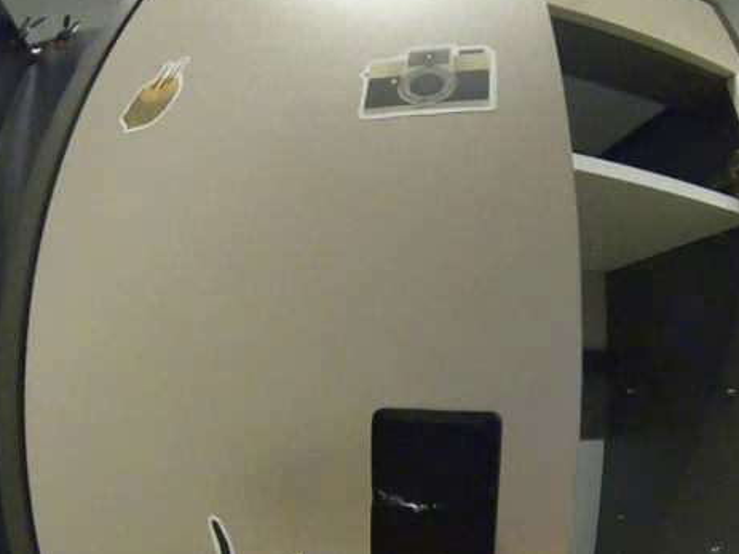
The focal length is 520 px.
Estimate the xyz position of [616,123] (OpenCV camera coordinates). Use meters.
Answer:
(0.269, -0.214, 0.515)

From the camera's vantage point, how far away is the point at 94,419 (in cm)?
19.3

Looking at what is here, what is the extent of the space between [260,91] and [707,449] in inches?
18.09

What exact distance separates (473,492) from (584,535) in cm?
55.3

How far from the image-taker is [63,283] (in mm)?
217

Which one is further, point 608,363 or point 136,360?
point 608,363

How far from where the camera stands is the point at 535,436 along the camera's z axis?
141 millimetres

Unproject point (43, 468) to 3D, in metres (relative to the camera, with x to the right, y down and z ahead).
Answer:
(-0.162, 0.092, 0.196)

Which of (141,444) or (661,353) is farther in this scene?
(661,353)

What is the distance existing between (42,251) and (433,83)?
0.673ft

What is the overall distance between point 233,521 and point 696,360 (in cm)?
43.0

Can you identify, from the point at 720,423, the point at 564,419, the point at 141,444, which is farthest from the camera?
the point at 720,423

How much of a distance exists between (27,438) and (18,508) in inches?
1.68

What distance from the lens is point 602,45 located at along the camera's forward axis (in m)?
0.375

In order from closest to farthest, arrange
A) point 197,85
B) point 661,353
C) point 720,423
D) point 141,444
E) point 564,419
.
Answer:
point 564,419
point 141,444
point 197,85
point 720,423
point 661,353

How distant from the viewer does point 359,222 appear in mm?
177

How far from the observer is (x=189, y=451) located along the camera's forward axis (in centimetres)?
17.4

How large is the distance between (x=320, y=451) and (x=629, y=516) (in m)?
0.478

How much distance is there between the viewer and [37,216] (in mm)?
233

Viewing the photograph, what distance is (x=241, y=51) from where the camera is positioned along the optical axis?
0.732ft

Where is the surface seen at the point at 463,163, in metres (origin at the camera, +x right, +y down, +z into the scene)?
(0.032, -0.046, 0.175)

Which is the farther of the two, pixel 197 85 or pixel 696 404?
pixel 696 404

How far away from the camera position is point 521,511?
0.436ft
